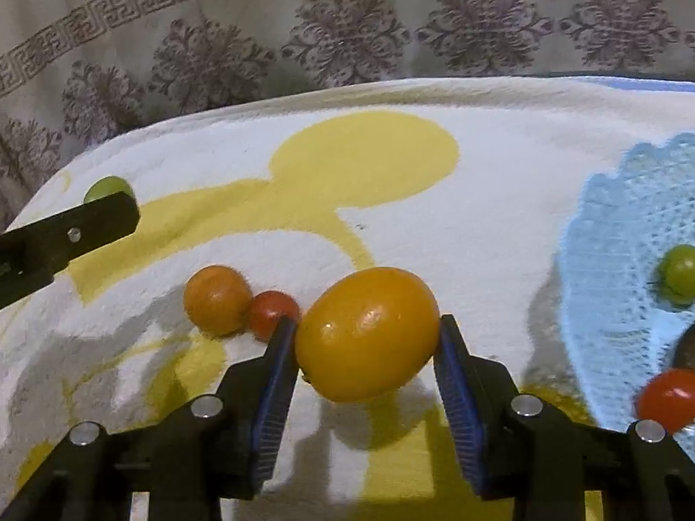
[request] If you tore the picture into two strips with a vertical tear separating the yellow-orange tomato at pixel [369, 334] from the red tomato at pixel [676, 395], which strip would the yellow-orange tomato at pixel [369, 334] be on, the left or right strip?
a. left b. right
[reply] a
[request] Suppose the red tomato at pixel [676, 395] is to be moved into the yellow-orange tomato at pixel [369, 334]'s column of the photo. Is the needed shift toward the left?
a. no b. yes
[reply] b
